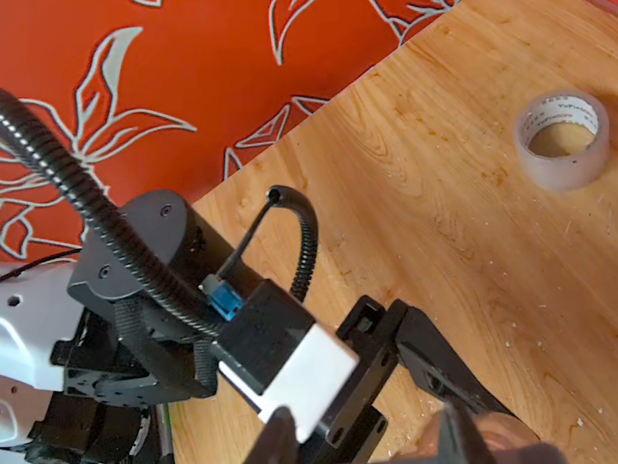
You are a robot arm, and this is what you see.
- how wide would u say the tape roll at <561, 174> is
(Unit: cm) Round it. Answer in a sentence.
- The breadth of the tape roll at <561, 174> is about 10 cm.
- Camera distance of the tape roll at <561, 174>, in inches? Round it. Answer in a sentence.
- Along the camera's viewing axis, the tape roll at <561, 174> is 19 in out.
